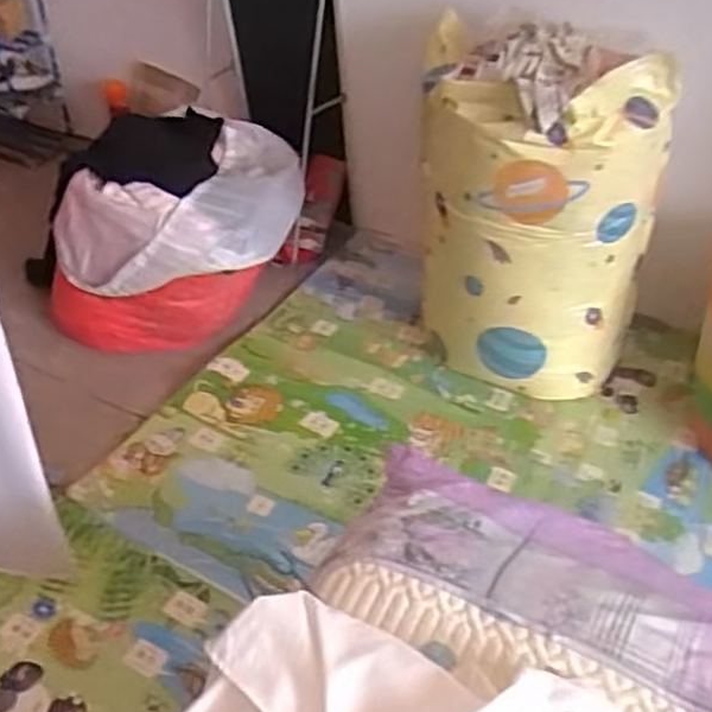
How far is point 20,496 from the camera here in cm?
116.5

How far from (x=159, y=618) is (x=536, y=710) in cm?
79.3

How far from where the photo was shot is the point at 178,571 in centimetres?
141.2

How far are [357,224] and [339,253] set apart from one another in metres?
0.106

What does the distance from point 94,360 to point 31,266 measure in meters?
0.457

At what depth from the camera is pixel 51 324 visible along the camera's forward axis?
5.968 ft

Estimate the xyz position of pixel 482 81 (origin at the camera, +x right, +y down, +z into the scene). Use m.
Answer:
(0.218, -0.473, 1.406)

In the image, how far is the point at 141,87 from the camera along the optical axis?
2.324 m

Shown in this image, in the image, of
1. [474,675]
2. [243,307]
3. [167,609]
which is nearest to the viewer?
[474,675]

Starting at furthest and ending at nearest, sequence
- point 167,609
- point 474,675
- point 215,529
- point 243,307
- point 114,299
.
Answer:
point 243,307 → point 114,299 → point 215,529 → point 167,609 → point 474,675

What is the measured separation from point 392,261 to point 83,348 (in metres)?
0.776

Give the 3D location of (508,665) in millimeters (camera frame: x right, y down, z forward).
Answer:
(157, 319, 825)

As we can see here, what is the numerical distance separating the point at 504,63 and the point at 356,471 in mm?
804

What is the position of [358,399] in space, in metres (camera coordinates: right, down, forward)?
(0.006, 0.093, 1.731)

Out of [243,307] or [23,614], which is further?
[243,307]

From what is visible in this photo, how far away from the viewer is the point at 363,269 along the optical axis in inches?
81.78

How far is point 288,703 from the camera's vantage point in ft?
2.579

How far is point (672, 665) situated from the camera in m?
0.827

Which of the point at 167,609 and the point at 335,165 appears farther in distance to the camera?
the point at 335,165

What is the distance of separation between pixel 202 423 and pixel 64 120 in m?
1.294

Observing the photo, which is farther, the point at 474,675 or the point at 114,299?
the point at 114,299

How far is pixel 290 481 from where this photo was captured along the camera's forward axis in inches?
62.09

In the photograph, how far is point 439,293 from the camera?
1668mm
